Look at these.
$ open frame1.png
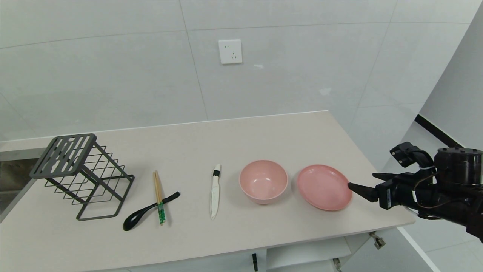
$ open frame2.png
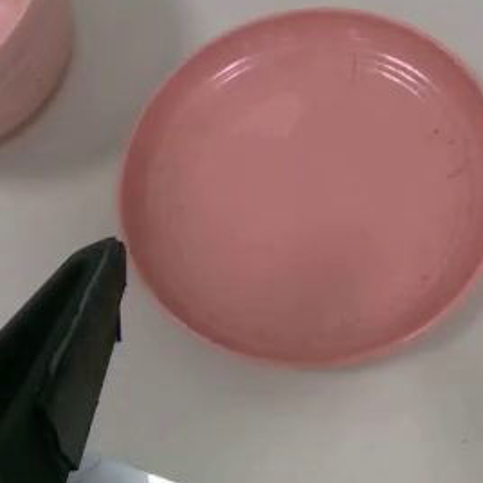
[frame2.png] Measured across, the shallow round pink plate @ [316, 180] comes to 180 mm.
